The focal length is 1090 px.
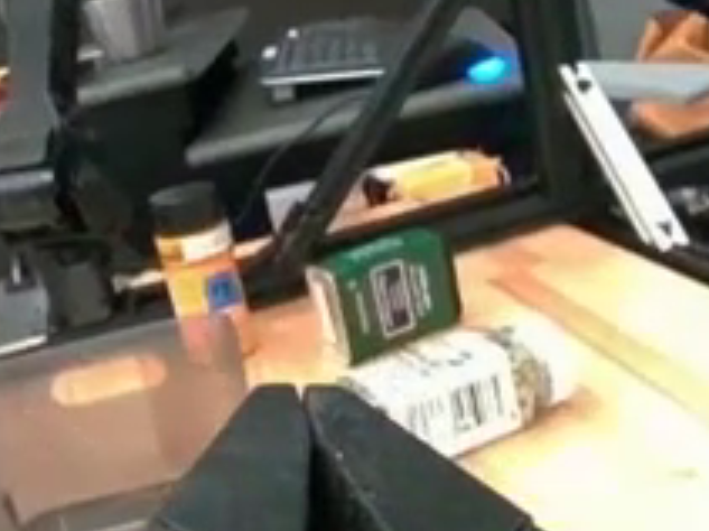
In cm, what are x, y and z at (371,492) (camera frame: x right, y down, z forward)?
(0.1, 1.7, 8.1)

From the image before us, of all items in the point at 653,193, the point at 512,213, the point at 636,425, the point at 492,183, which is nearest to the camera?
the point at 636,425

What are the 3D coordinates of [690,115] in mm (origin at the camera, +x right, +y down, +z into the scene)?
(391, -178, 1374)

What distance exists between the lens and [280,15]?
301.1 cm

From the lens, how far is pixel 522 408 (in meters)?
0.532

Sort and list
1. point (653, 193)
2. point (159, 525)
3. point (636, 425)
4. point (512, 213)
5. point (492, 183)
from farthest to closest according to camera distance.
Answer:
point (492, 183) > point (512, 213) > point (653, 193) > point (636, 425) > point (159, 525)

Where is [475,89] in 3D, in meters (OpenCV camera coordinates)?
(0.107, -0.164, 1.039)

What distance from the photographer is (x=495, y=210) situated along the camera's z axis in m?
0.848

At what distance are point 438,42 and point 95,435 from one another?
1.293 ft

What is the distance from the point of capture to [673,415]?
1.727 feet

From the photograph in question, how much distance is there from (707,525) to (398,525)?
1.301 feet

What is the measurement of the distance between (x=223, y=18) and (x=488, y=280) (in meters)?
0.766

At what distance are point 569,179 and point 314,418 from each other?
2.454 ft

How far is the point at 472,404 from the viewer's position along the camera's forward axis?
1.701 feet

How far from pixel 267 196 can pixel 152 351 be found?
52.0 centimetres

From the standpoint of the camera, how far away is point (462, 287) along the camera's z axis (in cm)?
73.7

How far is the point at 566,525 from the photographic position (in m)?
0.456

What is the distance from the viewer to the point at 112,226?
737 millimetres

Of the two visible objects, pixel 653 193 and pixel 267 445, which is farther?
pixel 653 193

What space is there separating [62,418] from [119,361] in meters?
0.041

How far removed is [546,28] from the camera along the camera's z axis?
2.602 feet

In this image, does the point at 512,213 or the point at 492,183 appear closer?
the point at 512,213
